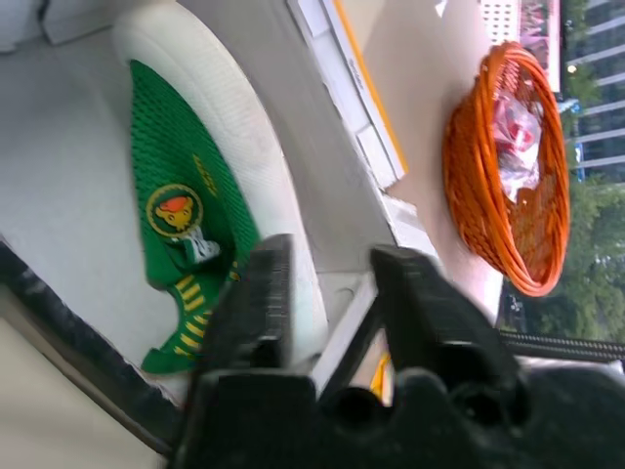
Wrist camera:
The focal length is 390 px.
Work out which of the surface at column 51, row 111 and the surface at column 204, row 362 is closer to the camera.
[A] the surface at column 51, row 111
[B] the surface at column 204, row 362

B

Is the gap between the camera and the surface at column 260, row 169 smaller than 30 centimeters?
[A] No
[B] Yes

B

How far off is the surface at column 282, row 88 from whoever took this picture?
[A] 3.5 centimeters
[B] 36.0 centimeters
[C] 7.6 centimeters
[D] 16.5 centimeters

D

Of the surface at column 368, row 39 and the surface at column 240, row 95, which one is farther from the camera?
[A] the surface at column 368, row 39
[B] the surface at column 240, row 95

A

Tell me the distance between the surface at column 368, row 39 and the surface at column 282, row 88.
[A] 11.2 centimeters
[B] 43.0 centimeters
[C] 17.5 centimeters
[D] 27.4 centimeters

C

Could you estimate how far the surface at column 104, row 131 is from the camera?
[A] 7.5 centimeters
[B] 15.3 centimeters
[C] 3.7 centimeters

B

